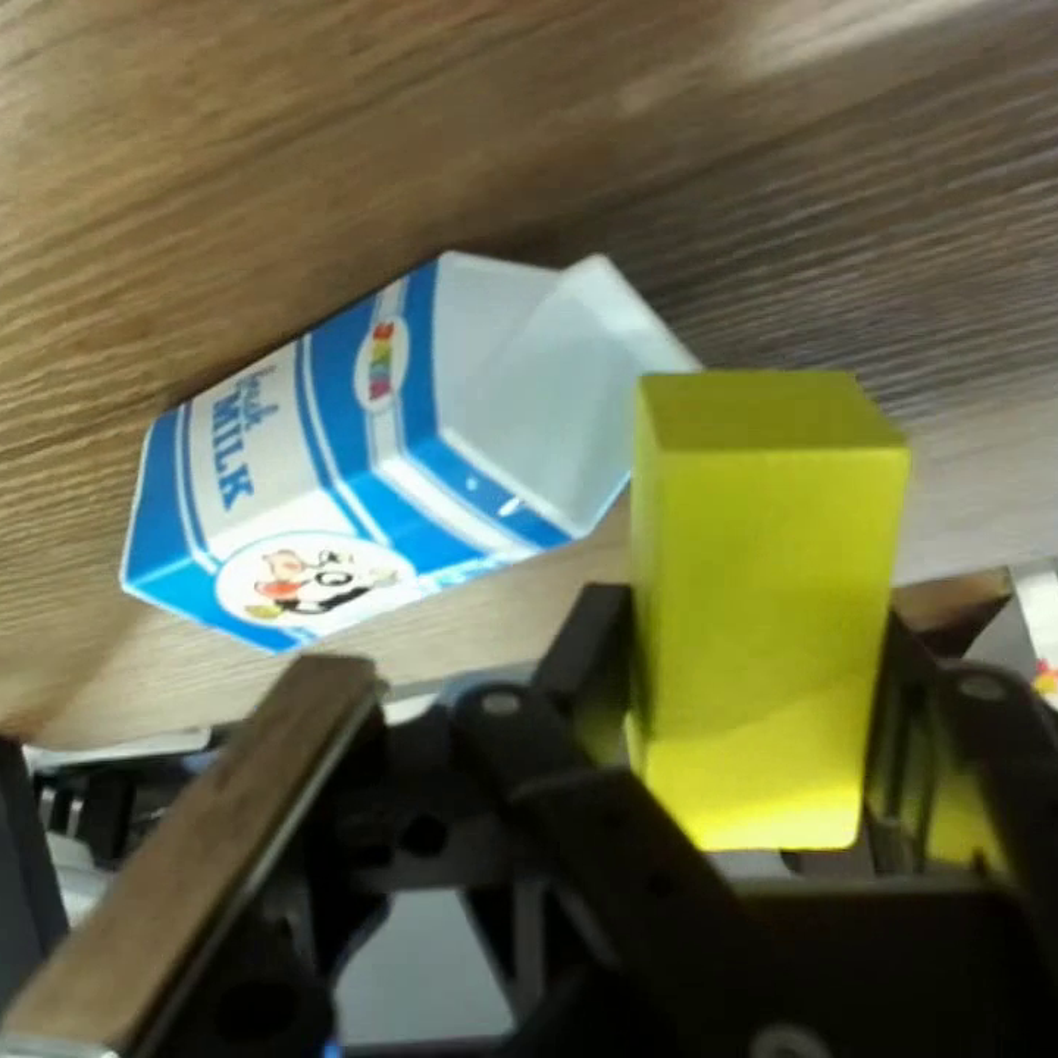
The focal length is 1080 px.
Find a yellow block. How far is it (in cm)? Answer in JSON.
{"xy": [770, 588], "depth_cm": 13.5}
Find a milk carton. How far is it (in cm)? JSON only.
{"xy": [359, 470], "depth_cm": 16.7}
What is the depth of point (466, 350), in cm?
16.3
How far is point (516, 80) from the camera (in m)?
0.153
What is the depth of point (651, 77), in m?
0.153
